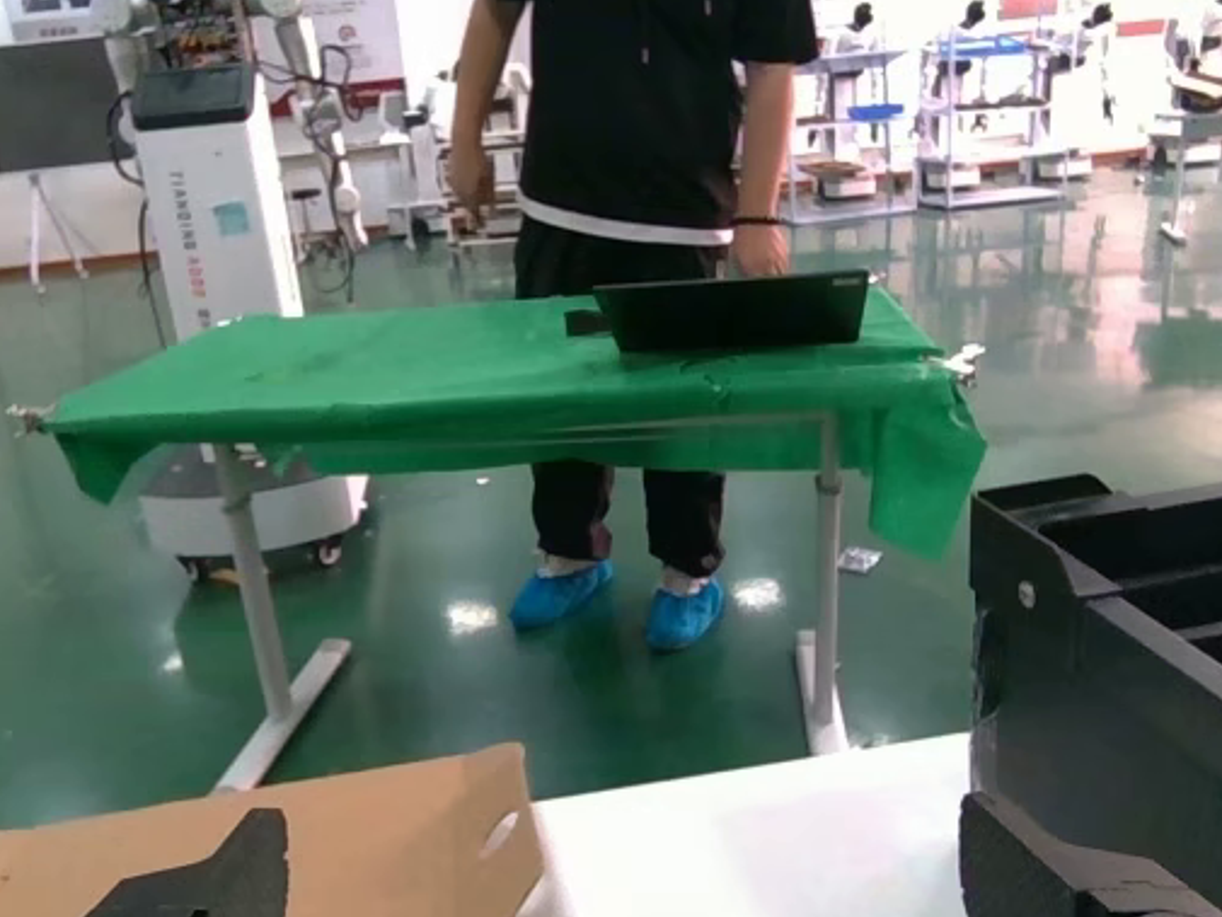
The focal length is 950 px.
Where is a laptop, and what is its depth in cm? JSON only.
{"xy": [799, 308], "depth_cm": 116.2}
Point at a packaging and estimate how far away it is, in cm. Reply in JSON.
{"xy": [417, 860], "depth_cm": 43.3}
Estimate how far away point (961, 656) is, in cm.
183.3
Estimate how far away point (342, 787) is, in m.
0.527
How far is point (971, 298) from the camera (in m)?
4.340
